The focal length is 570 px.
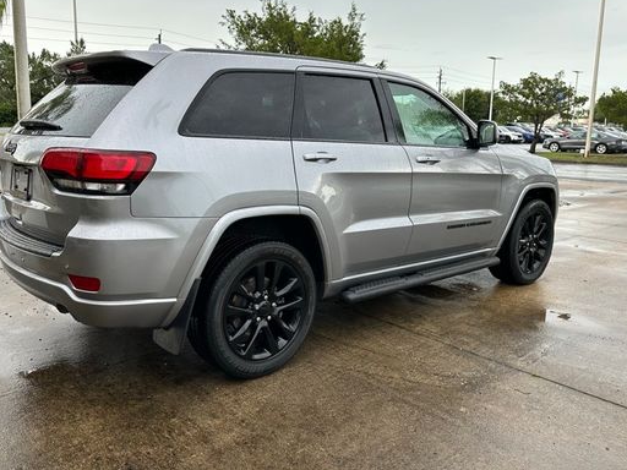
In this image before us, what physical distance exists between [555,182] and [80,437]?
4.72m

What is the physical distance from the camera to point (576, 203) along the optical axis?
11.7m

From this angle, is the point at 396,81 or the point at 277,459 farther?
the point at 396,81

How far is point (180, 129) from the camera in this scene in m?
2.93

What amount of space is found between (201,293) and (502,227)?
299cm

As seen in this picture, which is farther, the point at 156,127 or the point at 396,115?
the point at 396,115

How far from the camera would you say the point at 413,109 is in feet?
14.2

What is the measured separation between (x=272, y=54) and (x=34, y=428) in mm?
2545

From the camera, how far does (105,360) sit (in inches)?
143

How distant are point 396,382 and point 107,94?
7.70ft

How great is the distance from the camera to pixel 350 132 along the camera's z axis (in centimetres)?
380

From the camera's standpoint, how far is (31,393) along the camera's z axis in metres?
3.16

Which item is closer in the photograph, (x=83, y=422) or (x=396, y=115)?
(x=83, y=422)

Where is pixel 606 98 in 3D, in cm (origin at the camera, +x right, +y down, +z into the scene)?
(1447, -677, 2886)

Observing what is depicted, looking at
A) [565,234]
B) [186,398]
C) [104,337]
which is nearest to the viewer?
[186,398]

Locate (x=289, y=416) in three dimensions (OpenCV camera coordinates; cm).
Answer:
(-13, 95, 303)

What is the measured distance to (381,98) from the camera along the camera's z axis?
407 cm

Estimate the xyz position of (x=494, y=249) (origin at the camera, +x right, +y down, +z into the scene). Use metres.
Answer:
(1.57, 0.12, 5.09)

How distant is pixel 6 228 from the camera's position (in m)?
3.44

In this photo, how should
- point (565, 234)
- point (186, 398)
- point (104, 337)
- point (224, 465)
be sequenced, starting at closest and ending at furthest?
1. point (224, 465)
2. point (186, 398)
3. point (104, 337)
4. point (565, 234)

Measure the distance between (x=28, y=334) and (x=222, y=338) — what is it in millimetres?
1702

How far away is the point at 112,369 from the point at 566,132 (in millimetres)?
41275

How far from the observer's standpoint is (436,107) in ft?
15.0
